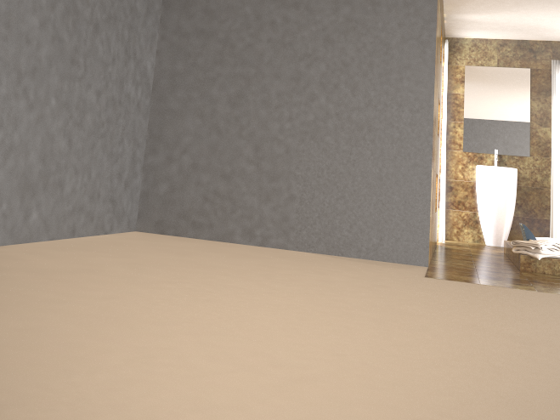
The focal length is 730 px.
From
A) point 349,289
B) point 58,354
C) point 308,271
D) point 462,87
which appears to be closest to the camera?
point 58,354

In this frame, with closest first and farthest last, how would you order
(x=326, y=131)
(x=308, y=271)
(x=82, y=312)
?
(x=82, y=312)
(x=308, y=271)
(x=326, y=131)

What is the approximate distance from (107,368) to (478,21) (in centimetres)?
730

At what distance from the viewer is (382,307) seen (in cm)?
360

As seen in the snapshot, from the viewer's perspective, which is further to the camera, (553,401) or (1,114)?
(1,114)

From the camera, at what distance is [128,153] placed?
5897 millimetres

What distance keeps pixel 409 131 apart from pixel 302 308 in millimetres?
2735

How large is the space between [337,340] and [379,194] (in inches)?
124

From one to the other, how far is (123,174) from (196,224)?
0.72 metres

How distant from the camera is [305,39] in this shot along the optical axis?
5.88 m

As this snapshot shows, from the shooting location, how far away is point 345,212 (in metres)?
5.85

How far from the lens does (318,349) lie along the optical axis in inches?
101

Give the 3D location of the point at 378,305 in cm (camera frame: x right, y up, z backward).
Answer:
(45, -42, -364)

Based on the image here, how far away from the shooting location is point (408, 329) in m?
3.11

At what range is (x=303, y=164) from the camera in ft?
19.4

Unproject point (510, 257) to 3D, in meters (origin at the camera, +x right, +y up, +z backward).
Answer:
(2.10, -0.39, -7.21)

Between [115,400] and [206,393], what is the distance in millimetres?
236

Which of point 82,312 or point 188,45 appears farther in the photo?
point 188,45

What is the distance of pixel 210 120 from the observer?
6072mm

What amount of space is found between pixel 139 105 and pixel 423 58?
2.31 metres

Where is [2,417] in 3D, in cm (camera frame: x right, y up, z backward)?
(-57, -41, -162)

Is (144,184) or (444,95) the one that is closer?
(144,184)

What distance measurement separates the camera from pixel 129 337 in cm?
245
